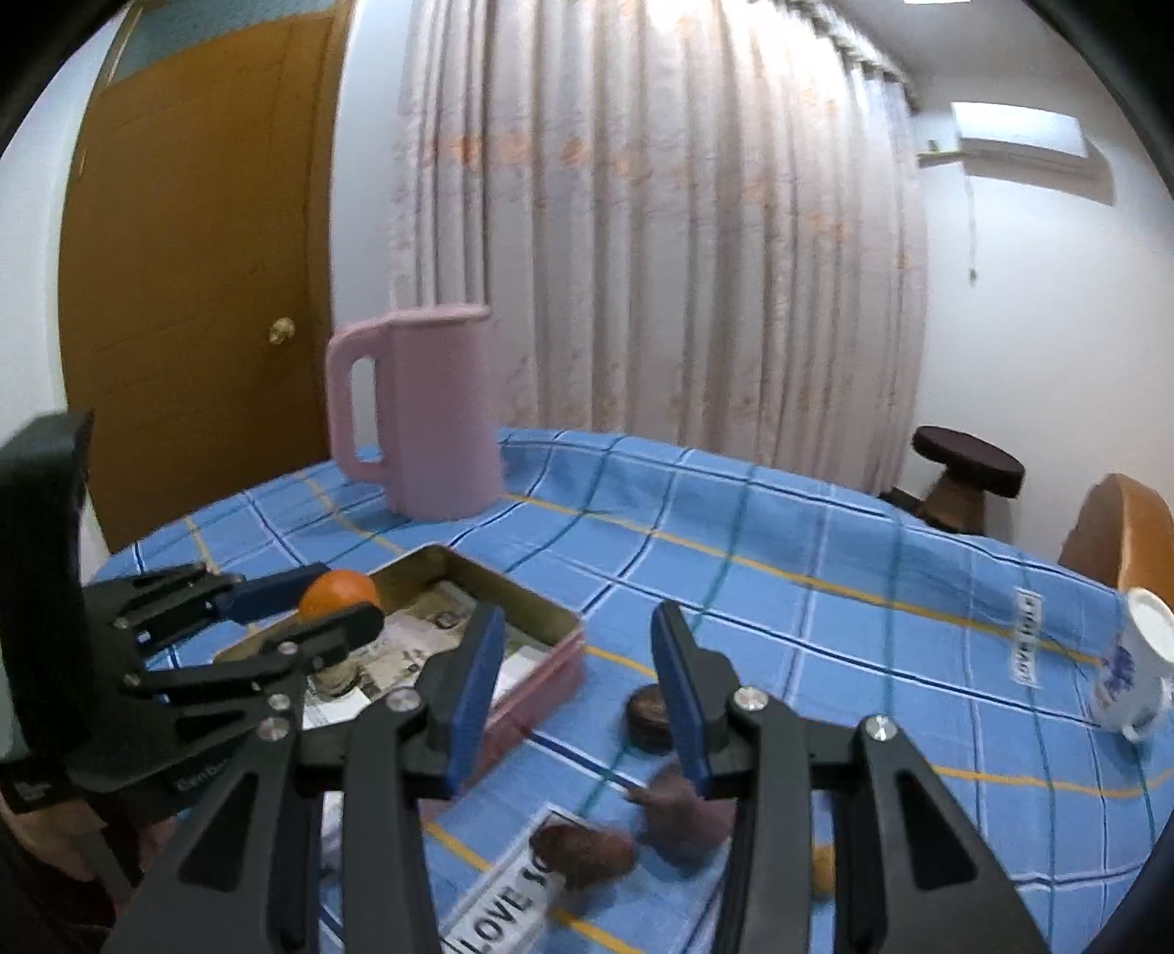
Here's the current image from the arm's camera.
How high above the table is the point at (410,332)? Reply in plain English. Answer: The point at (410,332) is 191 mm above the table.
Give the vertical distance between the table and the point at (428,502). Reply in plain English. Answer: Relative to the table, the height of the point at (428,502) is 17 mm.
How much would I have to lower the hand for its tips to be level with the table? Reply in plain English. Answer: The tool tip's height over the table is 128 mm.
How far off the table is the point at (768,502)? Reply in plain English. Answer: The point at (768,502) is 45 mm above the table.
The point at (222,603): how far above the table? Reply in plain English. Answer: Relative to the table, the height of the point at (222,603) is 117 mm.
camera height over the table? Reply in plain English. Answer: The lens's height over the table is 218 mm.
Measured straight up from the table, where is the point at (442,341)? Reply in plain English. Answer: Measured up from the table, the point at (442,341) is at 179 mm.
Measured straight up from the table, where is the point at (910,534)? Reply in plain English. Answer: The point at (910,534) is 54 mm above the table.
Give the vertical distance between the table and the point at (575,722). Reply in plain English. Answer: Measured up from the table, the point at (575,722) is at 0 mm.
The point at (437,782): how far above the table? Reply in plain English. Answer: Measured up from the table, the point at (437,782) is at 153 mm.
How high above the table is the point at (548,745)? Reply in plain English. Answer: Relative to the table, the height of the point at (548,745) is 0 mm.
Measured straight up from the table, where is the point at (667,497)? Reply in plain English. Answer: Relative to the table, the height of the point at (667,497) is 27 mm.
